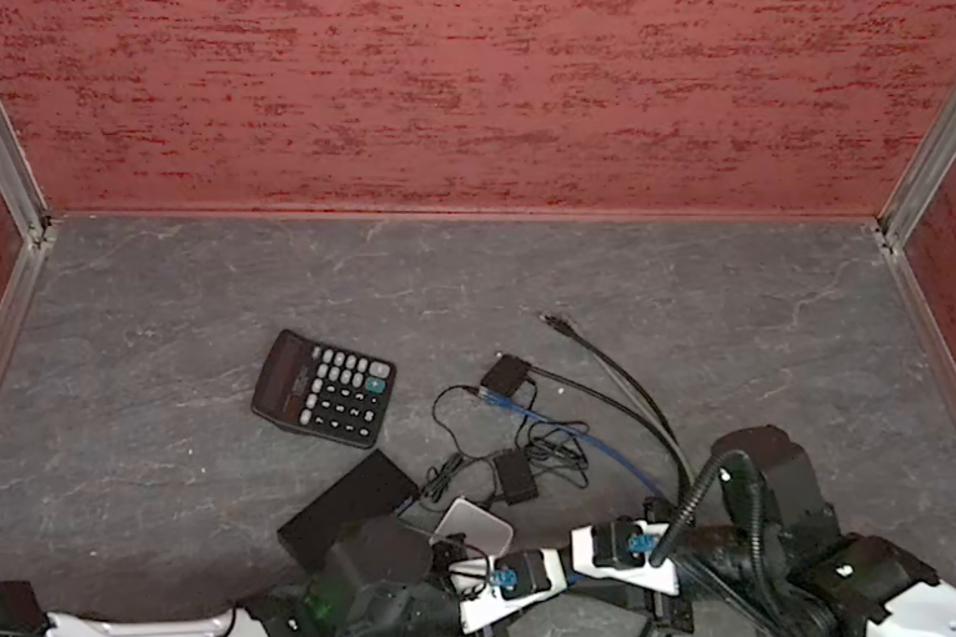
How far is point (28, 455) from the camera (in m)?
1.005
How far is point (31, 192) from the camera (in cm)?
122.8
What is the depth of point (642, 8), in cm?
102.1
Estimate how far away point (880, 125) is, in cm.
116.0
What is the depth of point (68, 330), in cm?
111.4
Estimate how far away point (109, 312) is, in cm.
113.6
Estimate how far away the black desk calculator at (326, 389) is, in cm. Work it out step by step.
Actual size ≈ 15.4 cm
Edge pixels: (261, 369), (390, 409)
Apparent size = √((390 - 261)² + (409 - 369)²) = 135 px
Focal length ≈ 910 px
Distance from the camera = focal length × actual size / apparent size = 910 × 15.4 / 135 = 103.8 cm
